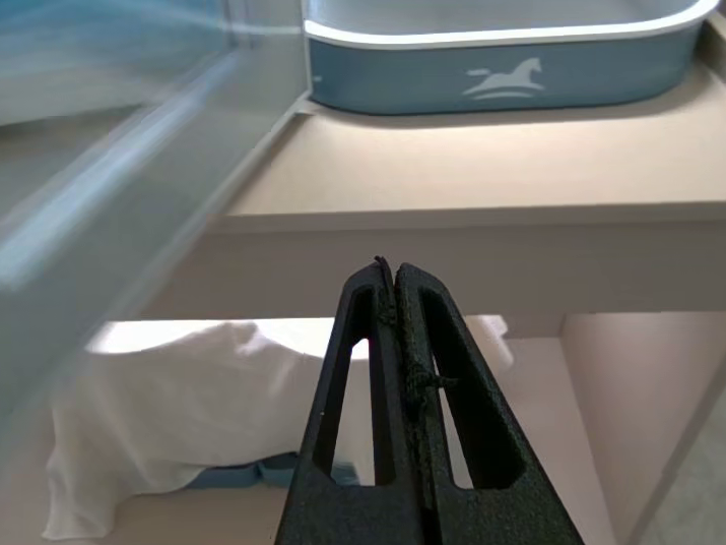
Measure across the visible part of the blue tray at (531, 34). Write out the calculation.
True size: about 29.4 cm
Opposite edges: (305, 34), (699, 34)
Size in the image = 699 - 305 = 394 px
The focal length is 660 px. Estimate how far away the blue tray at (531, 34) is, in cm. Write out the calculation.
Distance = focal length * true size / size in the image = 660 * 29.4 / 394 = 49.2 cm
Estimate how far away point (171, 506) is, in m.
0.832
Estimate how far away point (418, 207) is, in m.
0.423
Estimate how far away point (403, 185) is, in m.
0.441
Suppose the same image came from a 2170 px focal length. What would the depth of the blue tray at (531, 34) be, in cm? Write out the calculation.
Distance = focal length * true size / size in the image = 2170 * 29.4 / 394 = 161.9 cm
